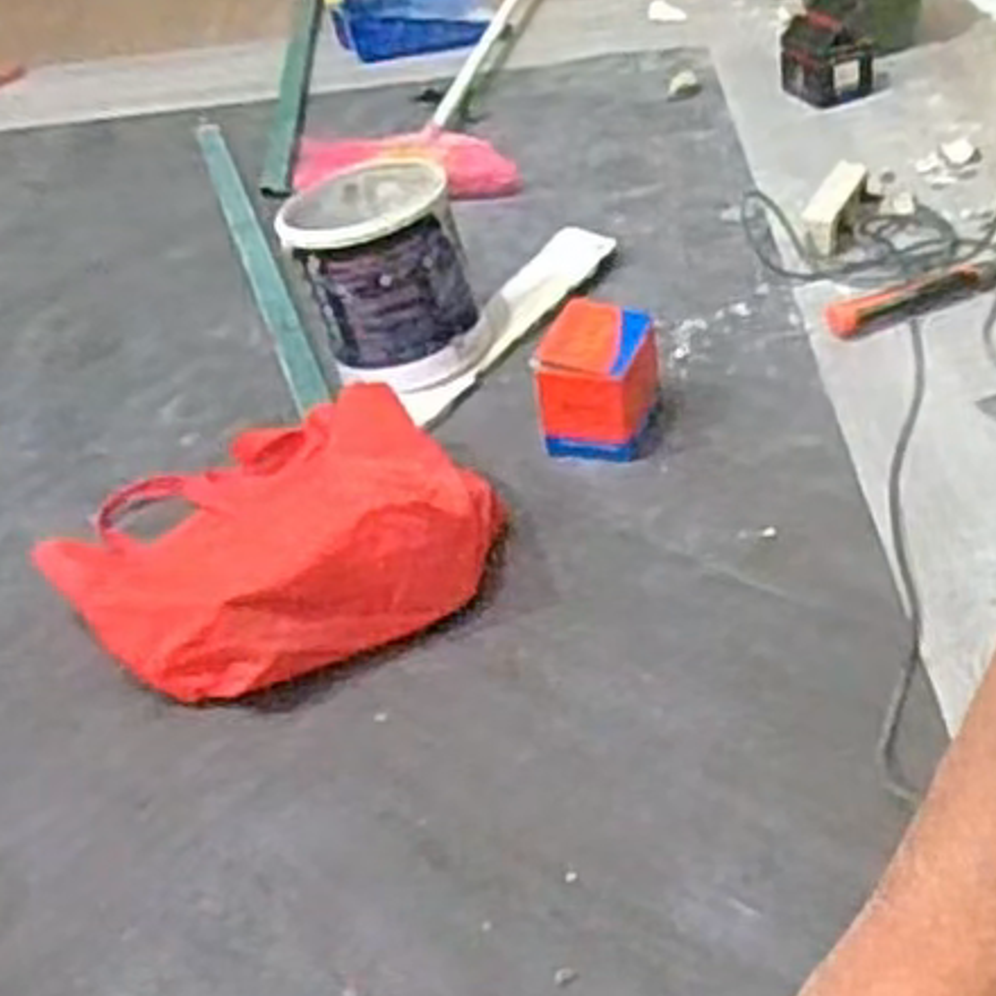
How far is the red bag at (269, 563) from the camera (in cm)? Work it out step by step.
Edge pixels: (95, 641), (473, 470)
Actual size ≈ 38.4 cm
Size in the image = √((473 − 95)² + (641 − 470)²) = 415 px
Focal length ≈ 1460 px
Distance from the camera = focal length × actual size ÷ size in the image = 1460 × 38.4 ÷ 415 = 135.1 cm
